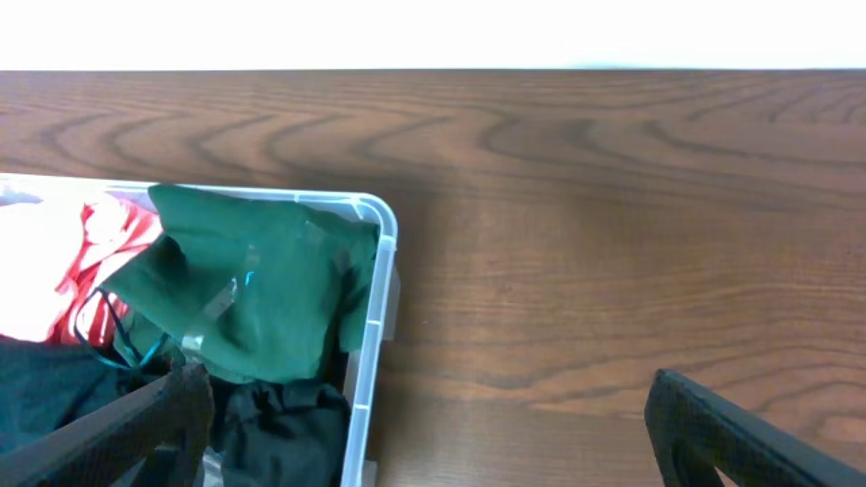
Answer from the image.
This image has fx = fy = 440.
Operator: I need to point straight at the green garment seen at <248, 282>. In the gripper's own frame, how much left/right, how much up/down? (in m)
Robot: 0.124 m to the left, then 0.077 m down
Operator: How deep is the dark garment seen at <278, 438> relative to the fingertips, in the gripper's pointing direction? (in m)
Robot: approximately 0.117 m
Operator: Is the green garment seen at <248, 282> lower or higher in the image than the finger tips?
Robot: higher
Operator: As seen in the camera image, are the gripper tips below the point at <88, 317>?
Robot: yes
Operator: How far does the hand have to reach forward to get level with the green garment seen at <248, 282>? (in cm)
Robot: approximately 18.6 cm
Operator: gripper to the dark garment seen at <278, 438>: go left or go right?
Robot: left
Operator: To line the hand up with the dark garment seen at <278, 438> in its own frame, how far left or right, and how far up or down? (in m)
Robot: 0.091 m to the left, then 0.145 m down
